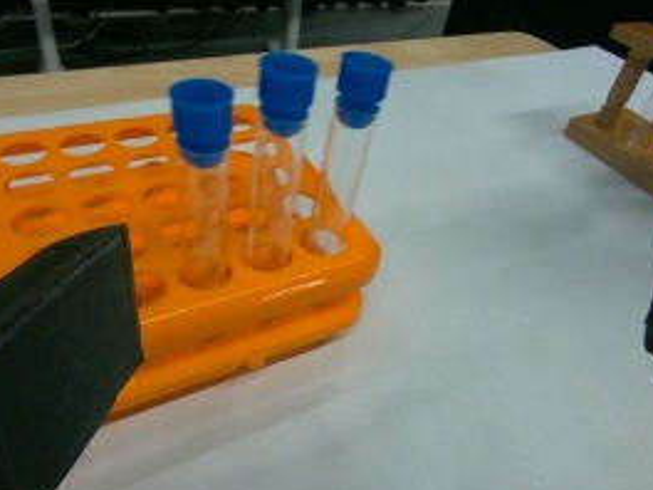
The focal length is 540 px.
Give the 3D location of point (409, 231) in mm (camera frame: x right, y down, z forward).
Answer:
(45, -8, 289)

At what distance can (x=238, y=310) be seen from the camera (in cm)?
17.8

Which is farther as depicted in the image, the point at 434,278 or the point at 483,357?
the point at 434,278

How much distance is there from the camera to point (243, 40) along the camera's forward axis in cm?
195.8

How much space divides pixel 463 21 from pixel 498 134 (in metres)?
1.25

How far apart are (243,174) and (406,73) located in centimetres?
26.7

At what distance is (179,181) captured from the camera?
0.22m

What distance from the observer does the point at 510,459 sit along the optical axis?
19.7cm

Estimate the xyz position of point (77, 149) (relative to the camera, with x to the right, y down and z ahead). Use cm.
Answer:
(-10.7, -4.1, 23.3)

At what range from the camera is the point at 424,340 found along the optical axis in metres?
0.23

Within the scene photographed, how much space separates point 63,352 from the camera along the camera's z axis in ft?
0.23

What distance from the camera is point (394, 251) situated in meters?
0.28

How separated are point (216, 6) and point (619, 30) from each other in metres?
2.00

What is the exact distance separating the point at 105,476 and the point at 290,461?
60mm

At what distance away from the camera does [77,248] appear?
0.08 m

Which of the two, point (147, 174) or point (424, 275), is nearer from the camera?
point (147, 174)

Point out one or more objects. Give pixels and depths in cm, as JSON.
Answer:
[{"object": "orange rack", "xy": [3, 253], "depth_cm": 17.6}]

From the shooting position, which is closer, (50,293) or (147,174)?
(50,293)
